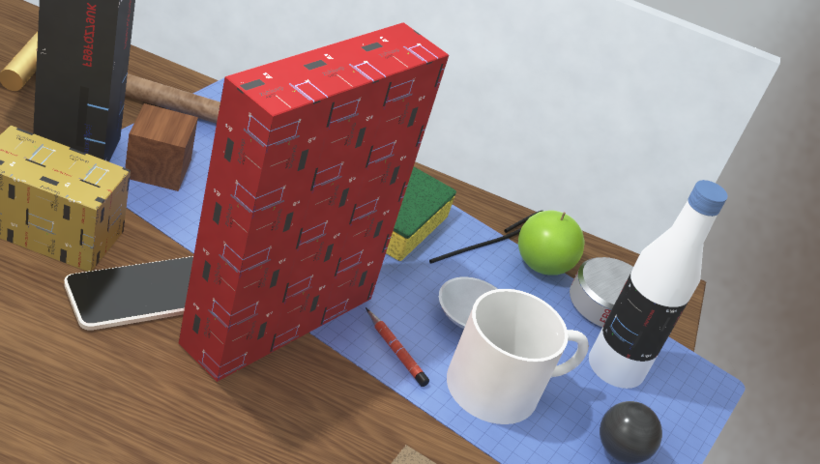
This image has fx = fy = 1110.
camera range to the box located at (305, 191) = 89.0 cm
camera range to the mug located at (500, 373) = 98.1 cm
camera range to point (231, 193) = 86.3 cm
